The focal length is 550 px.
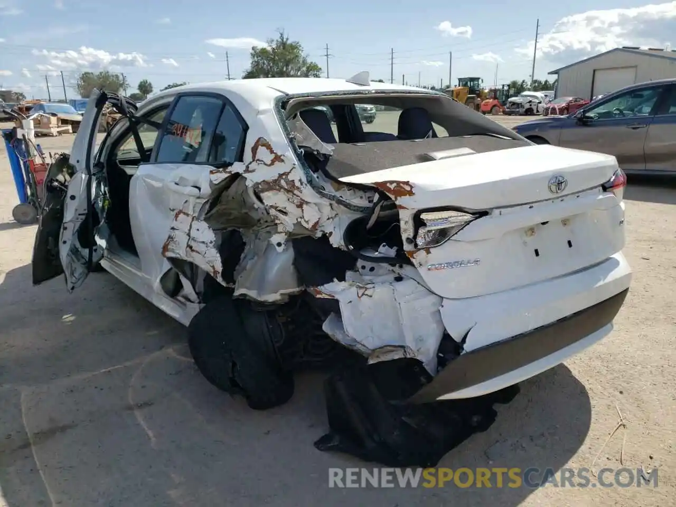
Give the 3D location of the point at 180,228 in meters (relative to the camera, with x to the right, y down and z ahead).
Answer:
(-0.91, -0.14, 3.16)

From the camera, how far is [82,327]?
13.7ft

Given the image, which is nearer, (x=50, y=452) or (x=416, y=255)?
(x=416, y=255)

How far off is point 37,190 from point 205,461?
6087 mm

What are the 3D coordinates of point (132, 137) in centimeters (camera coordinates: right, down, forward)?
(-170, -96, 451)

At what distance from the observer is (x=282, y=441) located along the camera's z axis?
2.77 m

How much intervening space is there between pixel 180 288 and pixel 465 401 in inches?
75.6

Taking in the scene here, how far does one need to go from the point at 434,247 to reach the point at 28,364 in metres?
2.93

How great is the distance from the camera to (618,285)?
271cm

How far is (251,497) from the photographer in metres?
2.38

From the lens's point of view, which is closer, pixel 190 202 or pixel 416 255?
pixel 416 255

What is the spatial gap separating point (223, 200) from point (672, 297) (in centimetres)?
357

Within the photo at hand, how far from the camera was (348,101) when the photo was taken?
3496 millimetres

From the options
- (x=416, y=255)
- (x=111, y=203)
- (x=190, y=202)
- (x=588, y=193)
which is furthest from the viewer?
(x=111, y=203)

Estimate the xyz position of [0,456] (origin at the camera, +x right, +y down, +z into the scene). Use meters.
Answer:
(-1.66, 1.00, 2.69)

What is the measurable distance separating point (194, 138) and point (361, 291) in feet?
5.69

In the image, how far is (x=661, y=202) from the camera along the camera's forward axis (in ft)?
24.8

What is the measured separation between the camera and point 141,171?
3805mm

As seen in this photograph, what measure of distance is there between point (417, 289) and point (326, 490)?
3.26 feet

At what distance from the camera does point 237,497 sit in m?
2.38

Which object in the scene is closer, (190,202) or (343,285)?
(343,285)

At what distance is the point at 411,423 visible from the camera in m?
2.54

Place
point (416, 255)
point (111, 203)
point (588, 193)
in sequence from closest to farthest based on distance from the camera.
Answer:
point (416, 255) < point (588, 193) < point (111, 203)
